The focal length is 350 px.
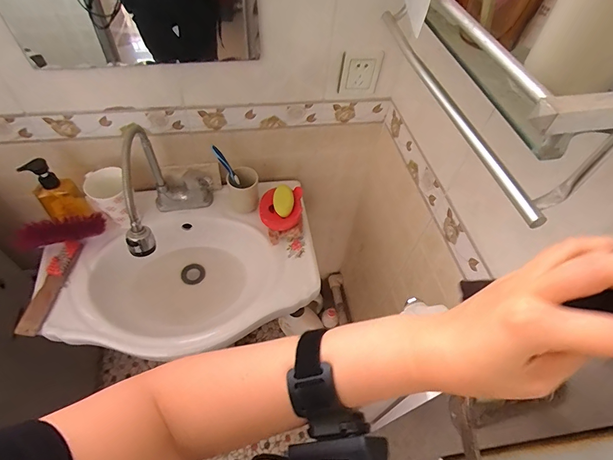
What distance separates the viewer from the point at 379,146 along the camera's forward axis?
3.017 ft

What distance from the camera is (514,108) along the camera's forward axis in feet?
0.981

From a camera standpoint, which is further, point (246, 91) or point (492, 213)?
point (246, 91)

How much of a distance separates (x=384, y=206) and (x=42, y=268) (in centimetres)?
80.0

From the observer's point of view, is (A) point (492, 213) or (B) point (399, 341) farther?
(A) point (492, 213)

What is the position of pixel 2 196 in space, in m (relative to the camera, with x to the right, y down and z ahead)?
(-0.734, -0.080, 0.851)

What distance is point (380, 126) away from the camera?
2.855 feet

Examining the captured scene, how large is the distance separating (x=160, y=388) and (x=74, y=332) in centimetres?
54.9

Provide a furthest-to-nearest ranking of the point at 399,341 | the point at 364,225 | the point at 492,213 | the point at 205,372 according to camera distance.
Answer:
the point at 364,225
the point at 492,213
the point at 205,372
the point at 399,341

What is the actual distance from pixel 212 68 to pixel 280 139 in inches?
9.77

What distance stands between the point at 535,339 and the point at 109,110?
0.791 meters

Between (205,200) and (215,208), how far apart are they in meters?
0.030

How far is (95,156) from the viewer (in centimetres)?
80.1

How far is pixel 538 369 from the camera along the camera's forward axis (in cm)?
19.4

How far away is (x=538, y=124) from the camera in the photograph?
0.249m

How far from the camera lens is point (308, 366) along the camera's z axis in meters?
0.254

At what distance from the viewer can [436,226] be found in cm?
69.7

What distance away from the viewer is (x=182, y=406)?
0.879 ft

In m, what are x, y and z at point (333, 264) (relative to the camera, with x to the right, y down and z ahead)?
(0.103, 0.132, 1.346)

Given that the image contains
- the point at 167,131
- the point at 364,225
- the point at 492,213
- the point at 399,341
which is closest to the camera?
the point at 399,341

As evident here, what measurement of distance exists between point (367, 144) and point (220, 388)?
0.763 meters

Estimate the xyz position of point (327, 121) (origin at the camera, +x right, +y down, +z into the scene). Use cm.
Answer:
(5.0, -25.6, 83.2)

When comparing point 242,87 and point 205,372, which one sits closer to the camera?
point 205,372
